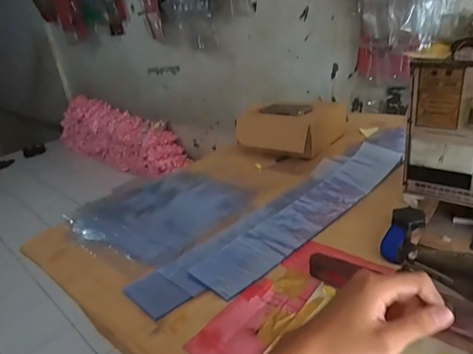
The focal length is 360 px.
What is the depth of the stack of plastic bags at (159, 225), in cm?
84.7
